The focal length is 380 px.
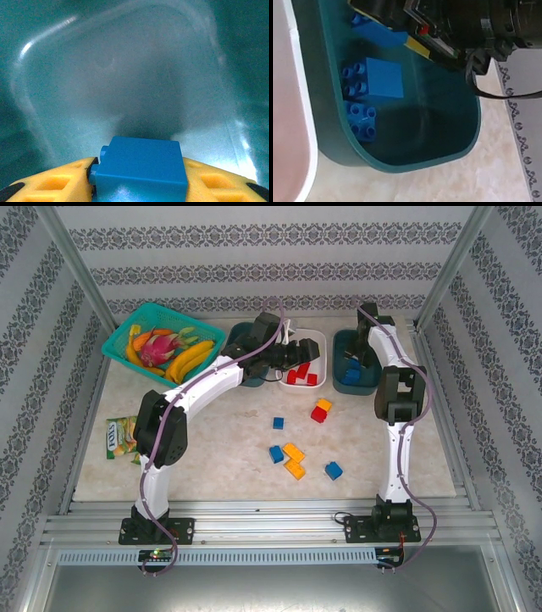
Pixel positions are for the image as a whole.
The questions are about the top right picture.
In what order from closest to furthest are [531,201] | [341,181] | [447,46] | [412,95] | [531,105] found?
[447,46], [341,181], [412,95], [531,201], [531,105]

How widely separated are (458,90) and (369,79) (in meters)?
0.103

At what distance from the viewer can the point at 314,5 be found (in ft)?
0.889

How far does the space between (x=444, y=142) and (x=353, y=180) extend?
0.094m

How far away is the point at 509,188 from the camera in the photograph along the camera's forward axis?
1.632 feet

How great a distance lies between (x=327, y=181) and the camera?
31.5 cm

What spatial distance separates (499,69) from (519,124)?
96mm

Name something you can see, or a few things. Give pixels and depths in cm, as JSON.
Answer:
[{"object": "white container", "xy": [289, 140], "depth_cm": 24.9}]

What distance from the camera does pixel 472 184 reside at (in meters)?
0.444

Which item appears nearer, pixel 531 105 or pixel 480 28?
pixel 480 28

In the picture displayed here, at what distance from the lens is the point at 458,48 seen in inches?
11.01

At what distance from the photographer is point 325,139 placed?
0.290 m

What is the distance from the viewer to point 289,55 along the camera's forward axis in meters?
0.247

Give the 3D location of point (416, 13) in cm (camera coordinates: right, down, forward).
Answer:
(0.7, -5.5, 24.9)

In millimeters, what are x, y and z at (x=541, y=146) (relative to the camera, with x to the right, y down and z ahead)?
(217, 73, 593)

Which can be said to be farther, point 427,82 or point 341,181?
point 427,82

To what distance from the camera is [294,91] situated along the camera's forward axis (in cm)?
24.5

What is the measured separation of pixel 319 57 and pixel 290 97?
38 mm
